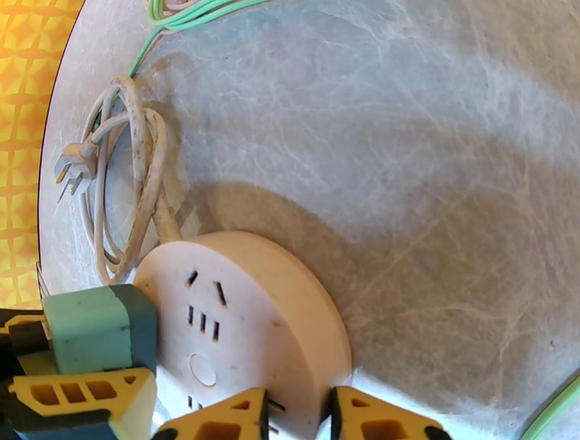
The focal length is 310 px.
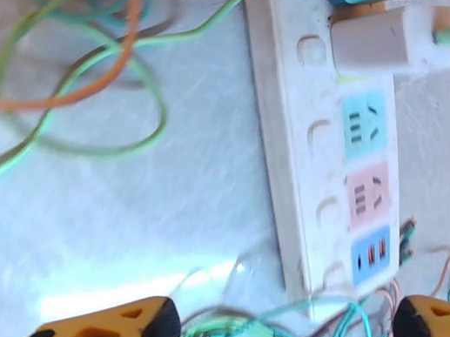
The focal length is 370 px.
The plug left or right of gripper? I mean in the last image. Right.
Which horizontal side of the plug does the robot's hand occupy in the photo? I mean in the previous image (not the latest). Right.
